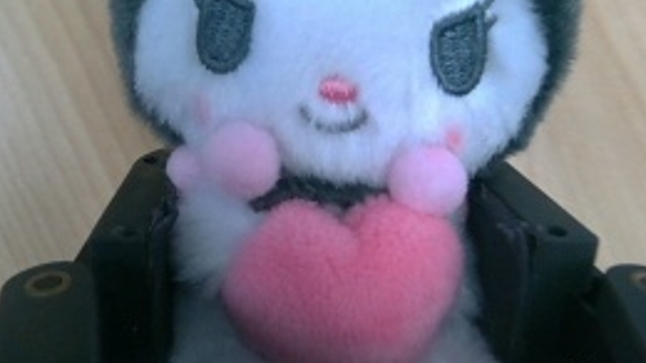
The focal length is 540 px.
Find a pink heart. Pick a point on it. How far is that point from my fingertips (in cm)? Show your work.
Where the fingertips would meet: at (309, 195), depth ≈ 11.2 cm
Pink heart: at (339, 289), depth ≈ 7.1 cm
Ahead = object depth − fingertip depth = 7.1 − 11.2 = -4.1 cm
Right of the fingertips ≈ 0.1 cm
Down from the fingertips ≈ 0.9 cm
Distance = √(ahead² + right² + down²) = √((-4.1)² + 0.1² + 0.9²) = 4.2 cm
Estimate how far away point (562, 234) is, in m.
0.074
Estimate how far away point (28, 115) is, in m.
0.243
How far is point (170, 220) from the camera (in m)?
0.081
